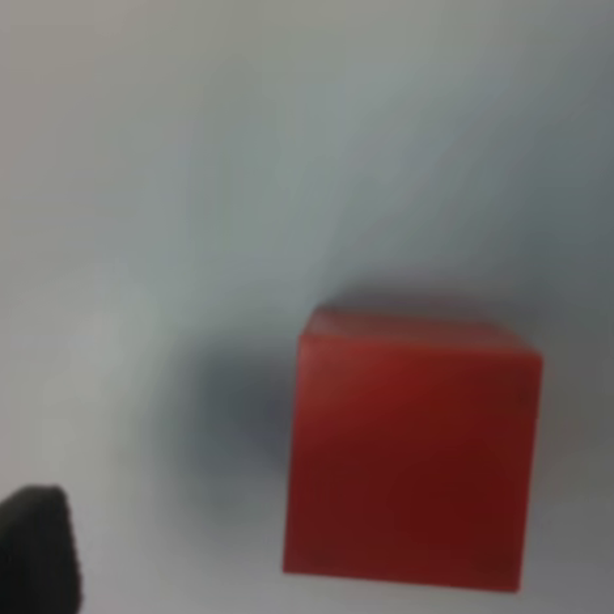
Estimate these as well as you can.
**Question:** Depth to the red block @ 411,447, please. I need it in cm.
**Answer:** Measured from the camera, the red block @ 411,447 is 13.2 centimetres away.

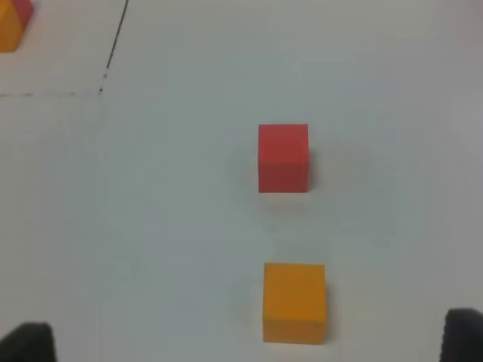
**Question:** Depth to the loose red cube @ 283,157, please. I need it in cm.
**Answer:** Measured from the camera, the loose red cube @ 283,157 is 41.7 centimetres away.

